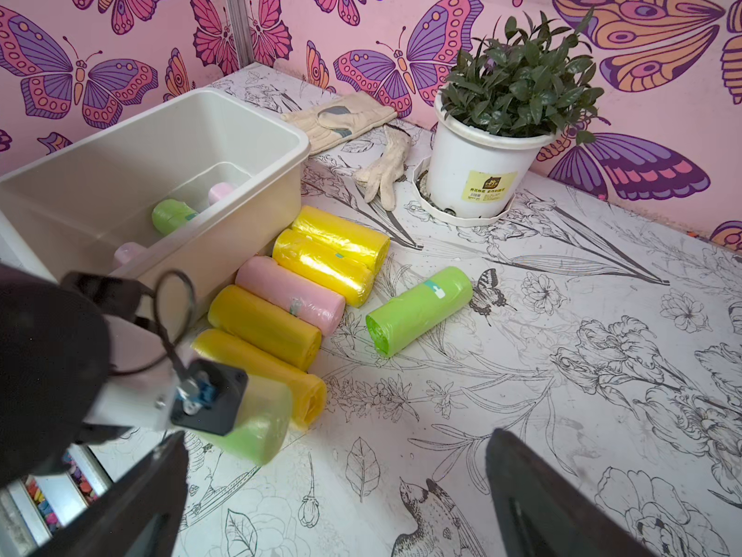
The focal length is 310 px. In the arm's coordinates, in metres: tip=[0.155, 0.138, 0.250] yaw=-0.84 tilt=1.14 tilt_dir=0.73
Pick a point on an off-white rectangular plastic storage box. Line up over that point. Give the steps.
Off-white rectangular plastic storage box: at (72, 205)
Going straight down, the gripper lands at: (338, 514)
Gap right in the image ≈ -0.324 m
Gap up in the image ≈ 0.271 m
Image right, in the arm's axes = (cos(yaw), sin(yaw)) = (cos(-0.84), sin(-0.84)) = (0.667, -0.745)
Image up, in the arm's axes = (-sin(yaw), cos(yaw)) = (0.745, 0.667)
Move = gap right × image right + gap up × image up = -0.324 × (0.667, -0.745) + 0.271 × (0.745, 0.667) = (-0.014, 0.422) m
Target = tip + move = (0.155, 0.138) + (-0.014, 0.422) = (0.141, 0.560) m
Distance to move = √((-0.014)² + 0.422²) = 0.422 m
Lined up before moving (within 0.02 m)? 0.422 ≥ 0.02, so no
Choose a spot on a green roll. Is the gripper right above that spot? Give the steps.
Green roll: at (433, 300)
Going straight down, the gripper lands at: (338, 514)
Gap right in the image ≈ 0.107 m
Gap up in the image ≈ 0.186 m
Image right, in the arm's axes = (cos(yaw), sin(yaw)) = (cos(-0.84), sin(-0.84)) = (0.667, -0.745)
Image up, in the arm's axes = (-sin(yaw), cos(yaw)) = (0.745, 0.667)
Move = gap right × image right + gap up × image up = 0.107 × (0.667, -0.745) + 0.186 × (0.745, 0.667) = (0.210, 0.044) m
Target = tip + move = (0.155, 0.138) + (0.210, 0.044) = (0.365, 0.182) m
Distance to move = √(0.210² + 0.044²) = 0.215 m
Lined up (within 0.02 m)? 0.215 ≥ 0.02, so no
